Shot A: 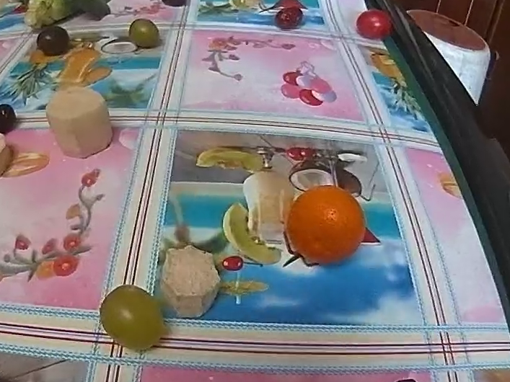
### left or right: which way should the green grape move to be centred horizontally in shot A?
right

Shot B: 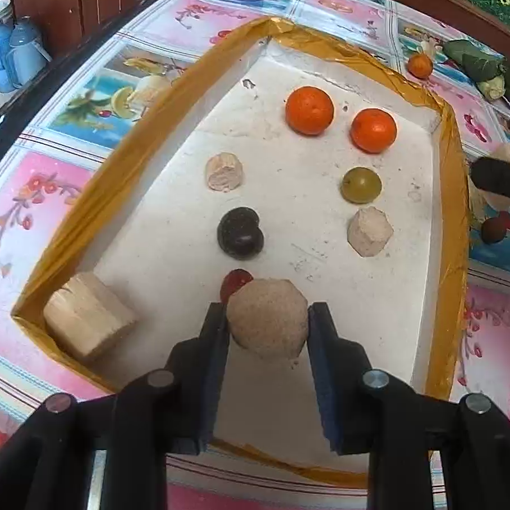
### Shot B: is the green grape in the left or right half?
right

